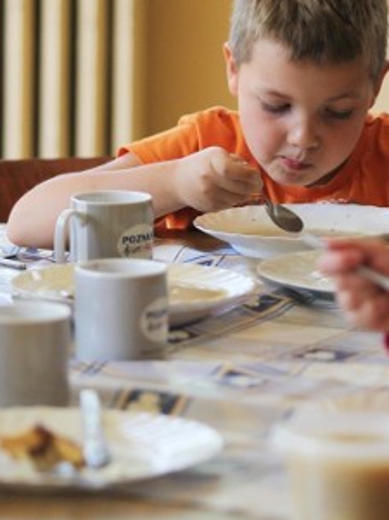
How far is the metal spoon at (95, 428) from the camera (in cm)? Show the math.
Edge pixels: (85, 389), (99, 468)
Actual size across the line of sight: about 6.1 cm
Apparent size = sqrt((99 - 85)^2 + (468 - 389)^2) = 80 px
Focal length: about 2310 px
Depth = focal length * actual size / apparent size = 2310 * 6.1 / 80 = 176.1 cm
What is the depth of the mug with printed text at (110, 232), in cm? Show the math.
Edge pixels: (55, 227), (153, 227)
Actual size across the line of sight: about 10.0 cm
Apparent size = 153 - 55 = 98 px
Depth = focal length * actual size / apparent size = 2310 * 10.0 / 98 = 235.7 cm
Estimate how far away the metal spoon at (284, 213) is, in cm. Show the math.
Edge pixels: (264, 205), (303, 228)
Actual size across the line of sight: about 5.2 cm
Apparent size = sqrt((303 - 264)^2 + (228 - 205)^2) = 45 px
Depth = focal length * actual size / apparent size = 2310 * 5.2 / 45 = 266.9 cm
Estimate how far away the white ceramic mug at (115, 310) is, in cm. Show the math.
Edge pixels: (121, 257), (121, 360)
Actual size across the line of sight: about 9.1 cm
Apparent size = 360 - 257 = 103 px
Depth = focal length * actual size / apparent size = 2310 * 9.1 / 103 = 204.1 cm
